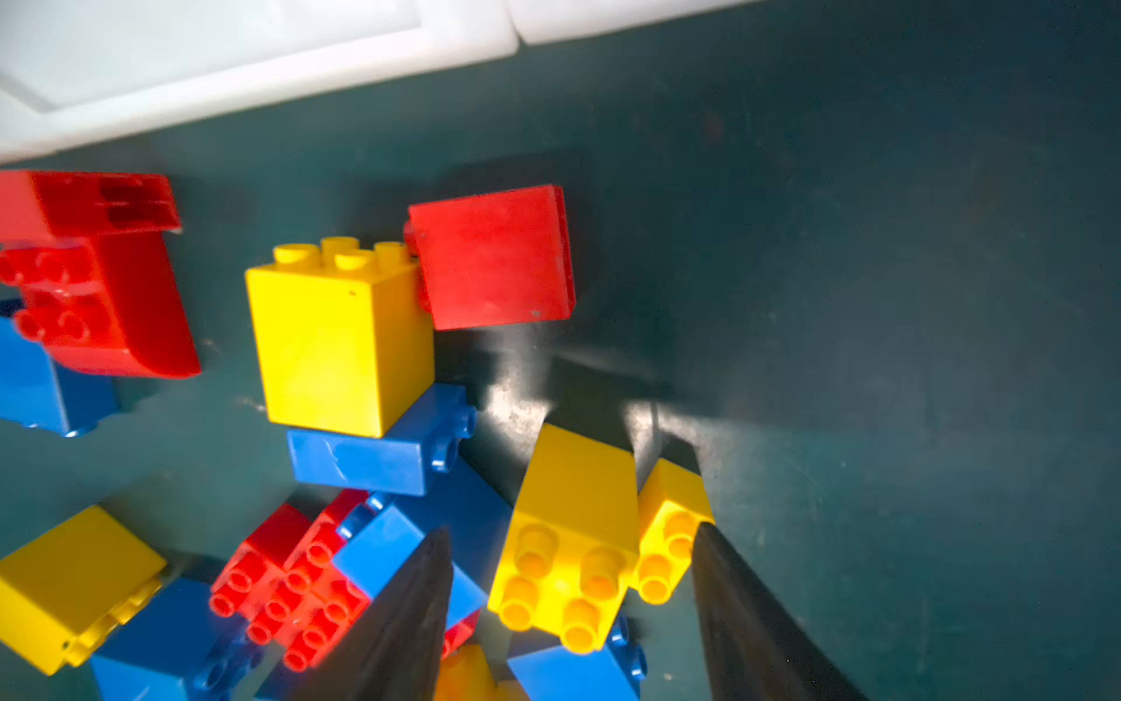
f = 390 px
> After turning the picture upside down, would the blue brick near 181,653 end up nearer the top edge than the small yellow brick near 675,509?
yes
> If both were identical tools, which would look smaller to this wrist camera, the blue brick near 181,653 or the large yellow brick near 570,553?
the blue brick
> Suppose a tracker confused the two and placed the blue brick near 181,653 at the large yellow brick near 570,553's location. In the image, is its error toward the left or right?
right
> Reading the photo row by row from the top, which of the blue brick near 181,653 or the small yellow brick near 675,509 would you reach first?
the small yellow brick
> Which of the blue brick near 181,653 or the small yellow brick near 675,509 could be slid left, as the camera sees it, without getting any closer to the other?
the blue brick
